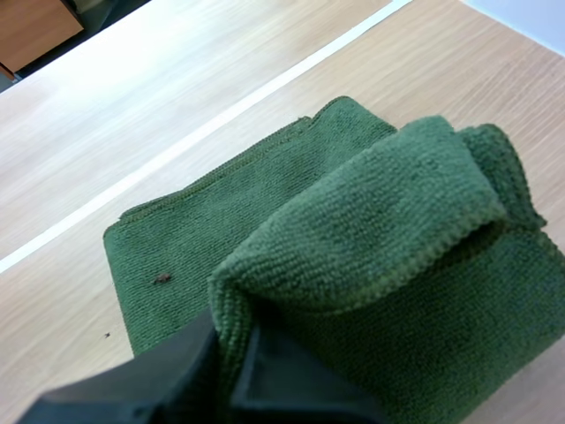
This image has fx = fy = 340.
If I drew a straight line from pixel <185, 166> to pixel <465, 211>, how long would it be? Report lengths in centimeters.
22.6
Along the viewing direction, how far away is pixel <436, 351>? Report lengths in centimeters.
11.8
What is the distance between the camera and pixel <545, 133>? Report lengths in centimeters.
20.9
